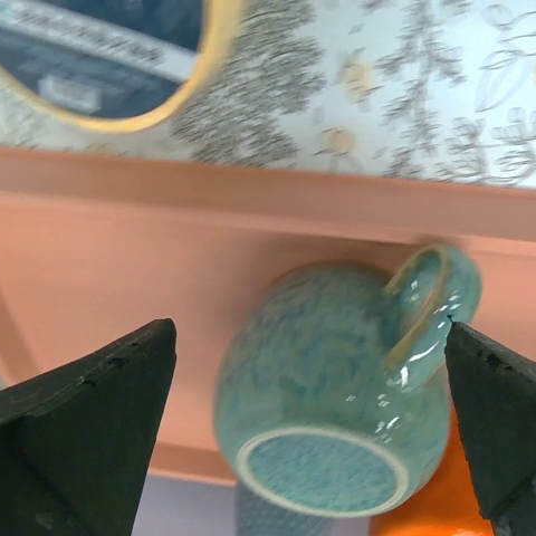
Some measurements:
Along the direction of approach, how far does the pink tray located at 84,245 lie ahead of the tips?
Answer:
3.6 inches
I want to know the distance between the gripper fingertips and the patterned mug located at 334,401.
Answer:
1.6 inches
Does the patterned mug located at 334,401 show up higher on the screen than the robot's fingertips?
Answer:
Nope
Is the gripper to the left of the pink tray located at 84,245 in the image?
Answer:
Nope
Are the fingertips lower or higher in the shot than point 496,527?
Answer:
Higher
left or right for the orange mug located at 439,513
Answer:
Right
